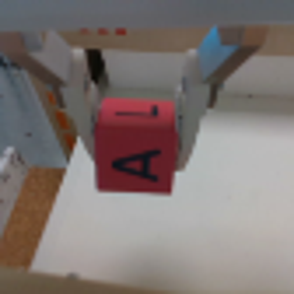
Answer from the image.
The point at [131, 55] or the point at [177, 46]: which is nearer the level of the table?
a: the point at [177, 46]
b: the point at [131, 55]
b
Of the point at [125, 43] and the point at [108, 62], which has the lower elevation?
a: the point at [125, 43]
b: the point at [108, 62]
b
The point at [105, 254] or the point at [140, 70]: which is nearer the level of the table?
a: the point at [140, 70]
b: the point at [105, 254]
b
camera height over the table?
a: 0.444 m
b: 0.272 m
b
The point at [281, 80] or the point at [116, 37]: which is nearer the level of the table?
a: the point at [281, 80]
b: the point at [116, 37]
a
